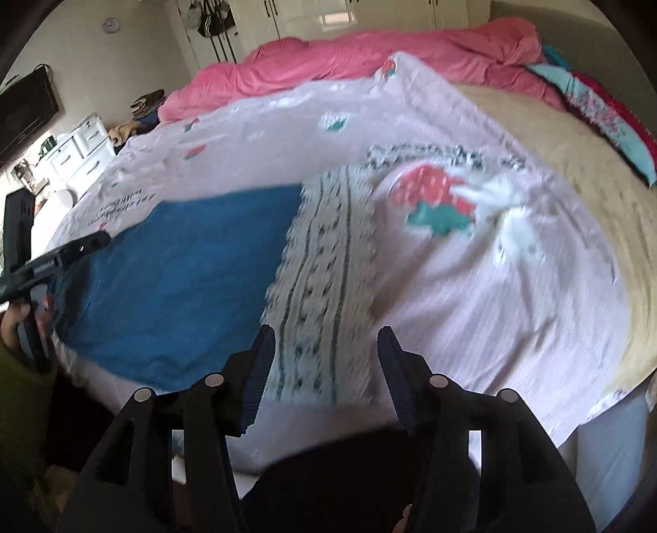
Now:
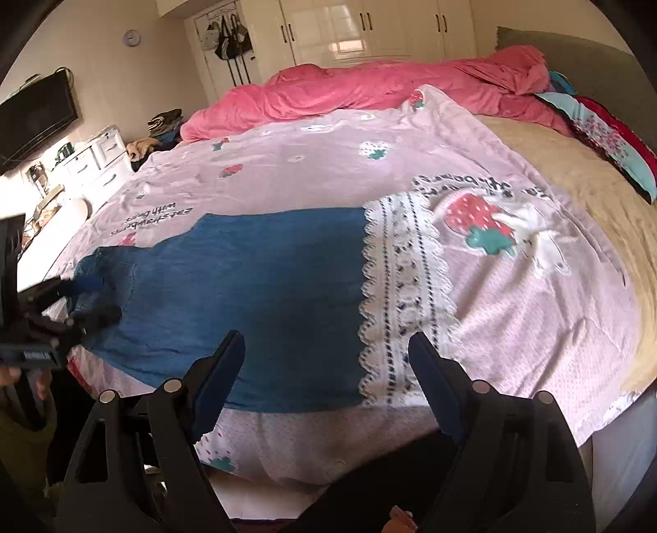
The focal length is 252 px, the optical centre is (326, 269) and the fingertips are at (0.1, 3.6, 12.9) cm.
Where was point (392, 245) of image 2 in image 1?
[318, 225]
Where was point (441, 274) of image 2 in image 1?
[364, 258]
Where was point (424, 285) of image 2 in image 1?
[339, 270]
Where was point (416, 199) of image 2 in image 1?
[356, 173]
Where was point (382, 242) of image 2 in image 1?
[309, 221]
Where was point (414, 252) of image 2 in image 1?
[339, 232]
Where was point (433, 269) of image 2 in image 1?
[355, 251]
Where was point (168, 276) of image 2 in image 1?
[125, 265]
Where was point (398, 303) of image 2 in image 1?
[305, 288]
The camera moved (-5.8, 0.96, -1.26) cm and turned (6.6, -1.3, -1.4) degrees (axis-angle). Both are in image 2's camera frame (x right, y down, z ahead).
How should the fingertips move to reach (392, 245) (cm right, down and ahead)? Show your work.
In image 1: (318, 225)
Lens distortion: small
With the camera's turn undone = (318, 225) rotated by (-6.6, 1.3, 1.4) degrees = (325, 254)
Shift in x = 325 - 392 = -67 px
Pixels from centre = 325 - 326 = -1 px
Depth = (focal length * move right - pixels from centre * move ahead) / shift = (252 * (-5.8) - (-1) * (-1.26)) / (-67) = (-1461.6 - 1.26) / (-67) = -1462.86 / (-67) = 21.8 cm
Right of the camera: about 5.9 cm
Down from the camera: about -2.1 cm
Offset = (right, down, depth) - fingertips = (5.9, -2.1, 21.8) - (0.1, 3.6, 12.9) = (5.8, -5.7, 8.9) cm
Between the fingers? no
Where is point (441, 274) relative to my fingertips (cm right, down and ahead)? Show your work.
In image 1: (364, 258)
Lens distortion: too large to triangulate
Depth: about 18.2 cm
Right of the camera: about 9.0 cm
Down from the camera: about 0.4 cm
Offset = (right, down, depth) - fingertips = (9.0, 0.4, 18.2) - (0.1, 3.6, 12.9) = (8.9, -3.2, 5.3) cm
Between the fingers? no
